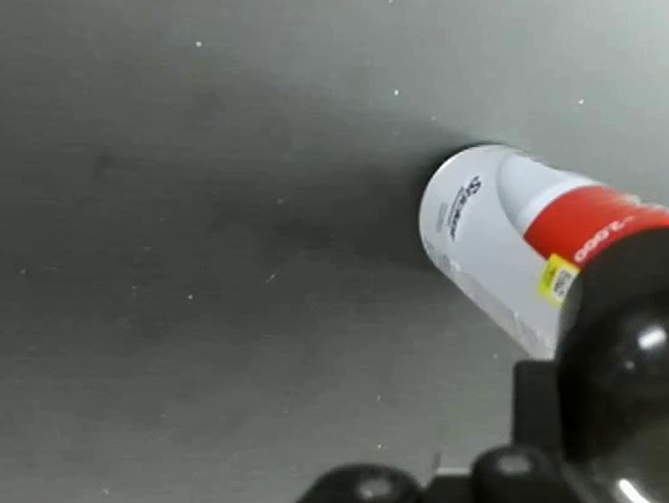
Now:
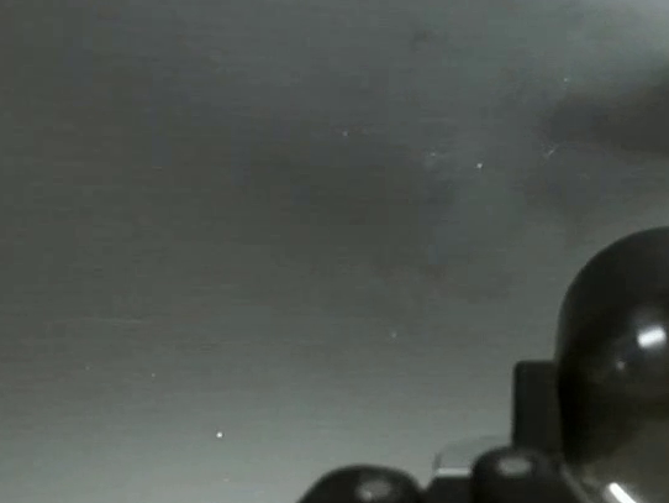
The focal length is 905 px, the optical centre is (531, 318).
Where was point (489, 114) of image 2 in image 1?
[195, 240]
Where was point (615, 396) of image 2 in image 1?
moved
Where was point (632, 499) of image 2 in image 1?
moved
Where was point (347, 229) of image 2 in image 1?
[36, 378]
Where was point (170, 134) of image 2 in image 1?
out of view
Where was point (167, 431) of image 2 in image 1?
out of view
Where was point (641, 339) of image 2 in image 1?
moved
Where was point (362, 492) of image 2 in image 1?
on the gripper
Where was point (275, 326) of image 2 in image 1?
out of view
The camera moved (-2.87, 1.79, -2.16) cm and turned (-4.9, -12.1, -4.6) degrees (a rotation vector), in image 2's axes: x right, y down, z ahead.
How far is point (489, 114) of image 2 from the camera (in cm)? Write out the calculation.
Match in image 1: (195, 240)
Lens distortion: small
Without the rotation = (195, 240) rotated by (4.9, 12.1, 4.6) degrees = (407, 149)
Parallax in x = 407 − 489 = -82 px
Pixels from centre = 407 − 531 = -124 px
Depth = (focal length × move right − pixels from centre × move ahead) / parallax = (905 × (-2.87) − (-124) × (-2.16)) / (-82) = (-2597.35 − 267.84) / (-82) = -2865.19 / (-82) = 34.9 cm
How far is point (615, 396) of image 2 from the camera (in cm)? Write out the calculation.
Match in image 1: it moved, so can't triangulate
Estimated depth ≈ 16.3 cm
